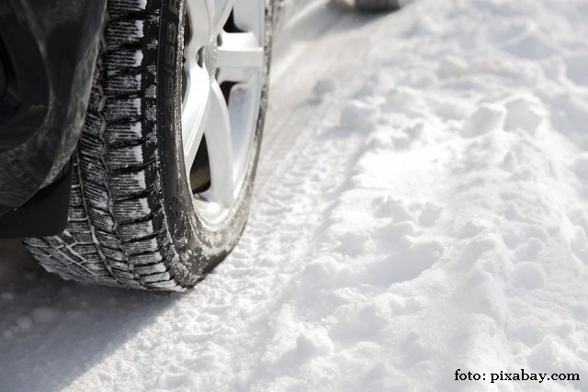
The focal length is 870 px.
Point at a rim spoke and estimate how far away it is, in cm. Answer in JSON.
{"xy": [220, 148], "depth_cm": 114.5}
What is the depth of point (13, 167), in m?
0.789
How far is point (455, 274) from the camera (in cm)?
102.7
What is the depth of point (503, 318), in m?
0.962
